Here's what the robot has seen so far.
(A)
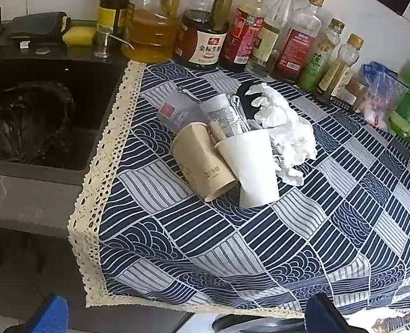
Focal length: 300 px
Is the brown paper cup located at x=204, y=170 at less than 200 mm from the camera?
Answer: no
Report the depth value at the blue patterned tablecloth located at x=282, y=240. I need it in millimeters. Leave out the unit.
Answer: 377
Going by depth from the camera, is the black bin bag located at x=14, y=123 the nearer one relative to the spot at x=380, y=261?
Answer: no
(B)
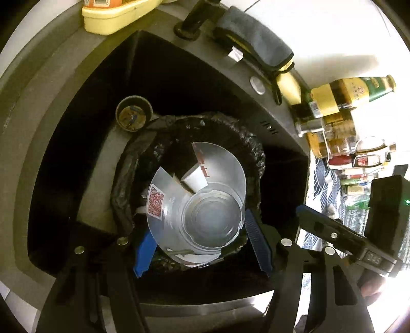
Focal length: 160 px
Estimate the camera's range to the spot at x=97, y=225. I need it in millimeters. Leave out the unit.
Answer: 239
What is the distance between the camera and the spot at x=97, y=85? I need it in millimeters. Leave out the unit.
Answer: 130
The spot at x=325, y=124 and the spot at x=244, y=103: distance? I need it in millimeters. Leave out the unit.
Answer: 205
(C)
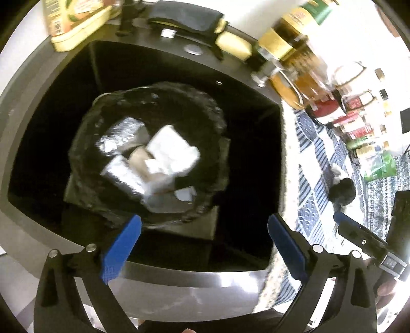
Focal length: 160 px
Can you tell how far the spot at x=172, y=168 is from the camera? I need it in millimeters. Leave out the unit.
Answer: 261
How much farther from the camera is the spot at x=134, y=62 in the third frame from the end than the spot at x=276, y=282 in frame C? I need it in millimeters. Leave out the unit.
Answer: 394
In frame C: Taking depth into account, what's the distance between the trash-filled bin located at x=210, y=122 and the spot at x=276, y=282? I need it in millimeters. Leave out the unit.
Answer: 297
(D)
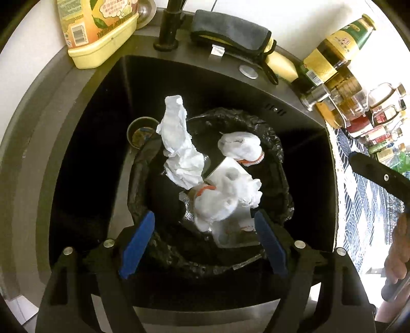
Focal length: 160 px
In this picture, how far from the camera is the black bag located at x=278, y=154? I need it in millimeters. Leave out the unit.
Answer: 256
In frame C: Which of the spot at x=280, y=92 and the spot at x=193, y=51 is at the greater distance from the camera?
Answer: spot at x=280, y=92
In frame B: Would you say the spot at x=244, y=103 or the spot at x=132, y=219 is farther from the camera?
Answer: spot at x=244, y=103
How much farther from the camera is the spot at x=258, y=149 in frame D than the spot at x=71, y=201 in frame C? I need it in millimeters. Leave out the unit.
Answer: 97
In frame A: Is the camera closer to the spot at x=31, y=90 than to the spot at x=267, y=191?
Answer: no
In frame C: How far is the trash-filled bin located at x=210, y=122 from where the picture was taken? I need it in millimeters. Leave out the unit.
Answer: 269
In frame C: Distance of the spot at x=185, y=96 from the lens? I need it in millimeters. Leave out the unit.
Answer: 260
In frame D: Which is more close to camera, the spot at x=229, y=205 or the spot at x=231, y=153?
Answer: spot at x=229, y=205
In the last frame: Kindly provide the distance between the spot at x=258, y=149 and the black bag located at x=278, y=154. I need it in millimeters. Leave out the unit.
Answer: 38
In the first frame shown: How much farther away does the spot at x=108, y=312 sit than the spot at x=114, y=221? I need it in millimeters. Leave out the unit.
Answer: 420
